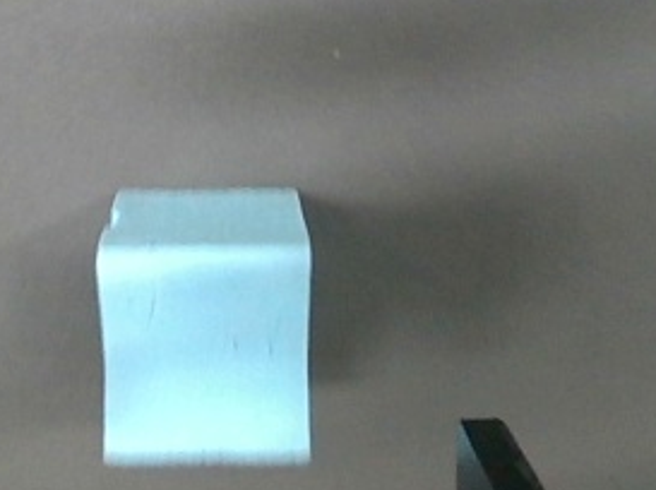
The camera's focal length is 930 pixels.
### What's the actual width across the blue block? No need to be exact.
0.05 meters

